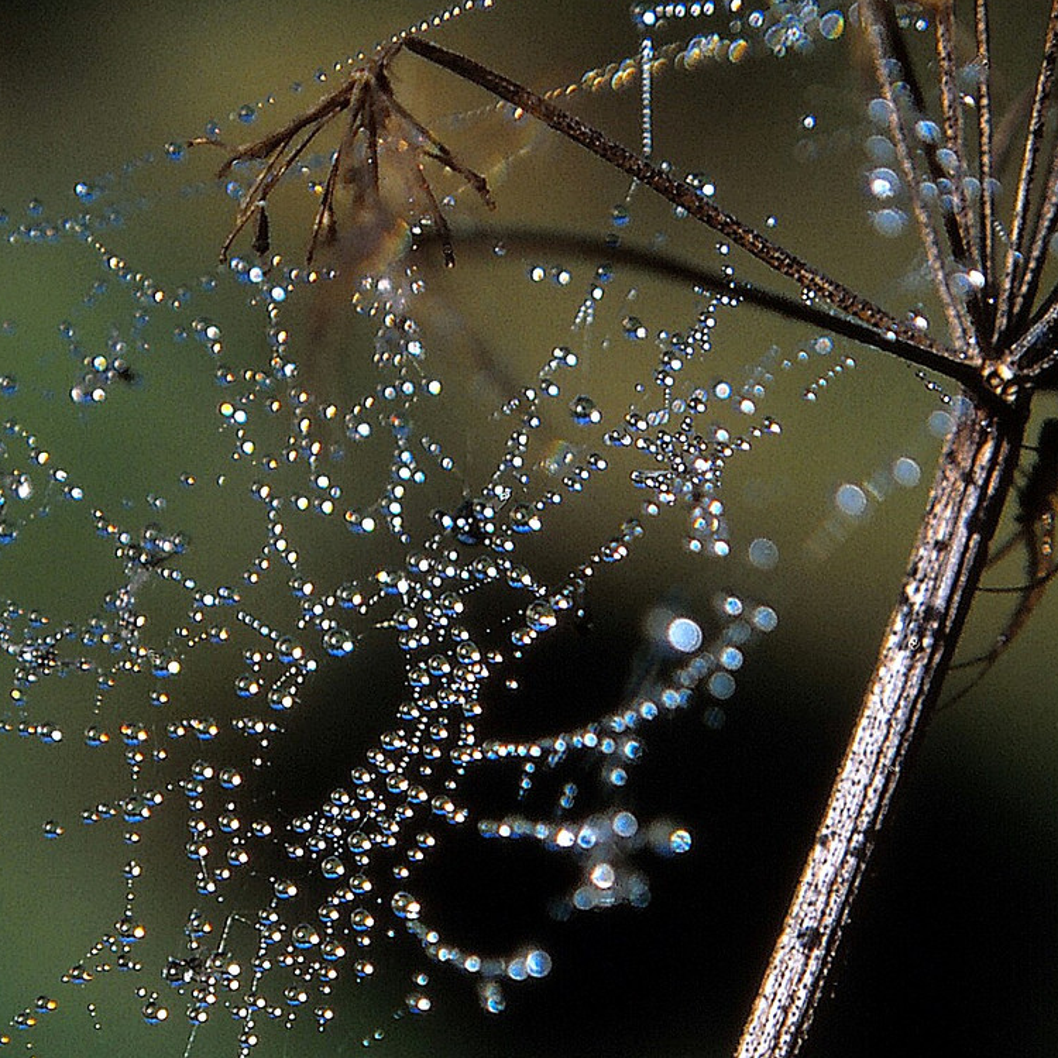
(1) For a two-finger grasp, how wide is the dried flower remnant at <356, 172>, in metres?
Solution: about 0.013 m
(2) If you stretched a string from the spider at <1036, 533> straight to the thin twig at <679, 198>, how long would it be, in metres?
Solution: about 0.032 m
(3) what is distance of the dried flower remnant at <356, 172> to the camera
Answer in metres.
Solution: about 0.095 m
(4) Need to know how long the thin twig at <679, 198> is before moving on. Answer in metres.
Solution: about 0.032 m
